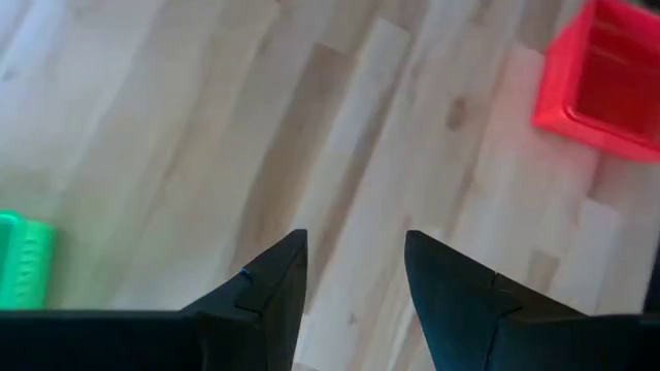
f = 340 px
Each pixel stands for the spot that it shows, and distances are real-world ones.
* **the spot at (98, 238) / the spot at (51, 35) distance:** 0.173 m
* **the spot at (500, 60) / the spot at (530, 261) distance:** 0.200 m
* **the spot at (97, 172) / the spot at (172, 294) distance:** 0.117 m
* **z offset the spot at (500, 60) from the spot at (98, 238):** 0.062 m
